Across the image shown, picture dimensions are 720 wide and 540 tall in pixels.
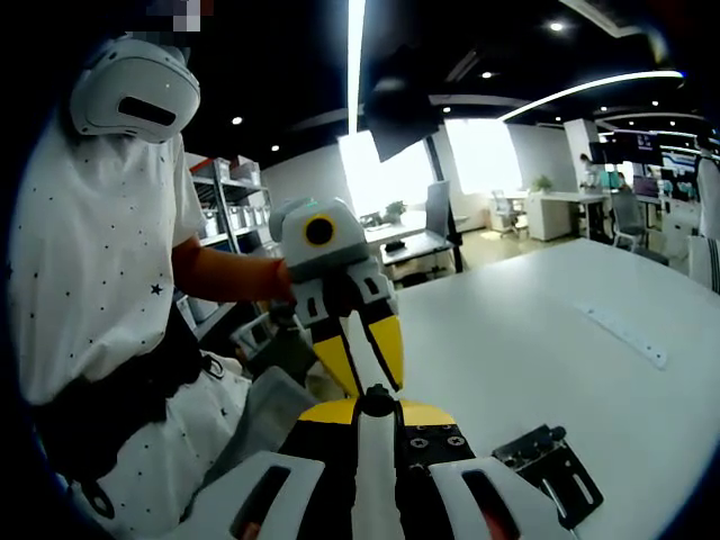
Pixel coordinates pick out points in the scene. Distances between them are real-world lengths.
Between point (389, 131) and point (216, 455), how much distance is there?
4.001 feet

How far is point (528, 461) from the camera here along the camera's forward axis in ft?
0.537

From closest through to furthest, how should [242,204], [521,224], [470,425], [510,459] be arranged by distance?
[510,459], [470,425], [242,204], [521,224]

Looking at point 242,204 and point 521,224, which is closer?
point 242,204

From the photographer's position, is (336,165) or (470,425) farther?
(336,165)

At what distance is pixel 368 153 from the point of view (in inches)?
154.06

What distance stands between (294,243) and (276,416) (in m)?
0.247

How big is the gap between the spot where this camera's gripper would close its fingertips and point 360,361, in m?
0.405

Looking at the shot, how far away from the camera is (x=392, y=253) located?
37.82 inches

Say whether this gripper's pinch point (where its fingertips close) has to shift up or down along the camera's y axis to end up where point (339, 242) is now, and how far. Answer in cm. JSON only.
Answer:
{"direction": "up", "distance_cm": 9.9}

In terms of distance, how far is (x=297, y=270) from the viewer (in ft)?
0.686

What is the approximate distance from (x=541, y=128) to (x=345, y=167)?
183.87 inches

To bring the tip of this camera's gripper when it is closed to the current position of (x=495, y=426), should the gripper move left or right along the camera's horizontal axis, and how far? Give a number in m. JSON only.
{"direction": "right", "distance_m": 0.176}

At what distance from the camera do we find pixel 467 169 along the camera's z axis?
4099 millimetres

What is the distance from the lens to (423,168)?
3.971m

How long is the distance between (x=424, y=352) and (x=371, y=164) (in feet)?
13.840

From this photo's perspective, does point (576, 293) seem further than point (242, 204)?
No

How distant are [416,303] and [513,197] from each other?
4130 mm

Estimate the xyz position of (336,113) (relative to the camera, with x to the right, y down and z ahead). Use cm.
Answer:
(-54.0, -273.0, 302.0)

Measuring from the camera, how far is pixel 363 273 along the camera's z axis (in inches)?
8.59

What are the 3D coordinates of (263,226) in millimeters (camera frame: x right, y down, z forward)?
(-1325, -732, 2673)

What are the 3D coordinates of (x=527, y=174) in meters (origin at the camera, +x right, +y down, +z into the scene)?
(3.382, -2.410, 3.959)

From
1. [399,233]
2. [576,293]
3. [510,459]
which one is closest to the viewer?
[510,459]

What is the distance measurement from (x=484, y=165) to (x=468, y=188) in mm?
634

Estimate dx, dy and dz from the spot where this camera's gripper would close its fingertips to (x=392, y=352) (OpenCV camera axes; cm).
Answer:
(1.2, -0.9, 5.6)

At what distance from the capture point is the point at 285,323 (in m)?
1.573

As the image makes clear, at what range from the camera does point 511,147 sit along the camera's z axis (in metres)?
3.835
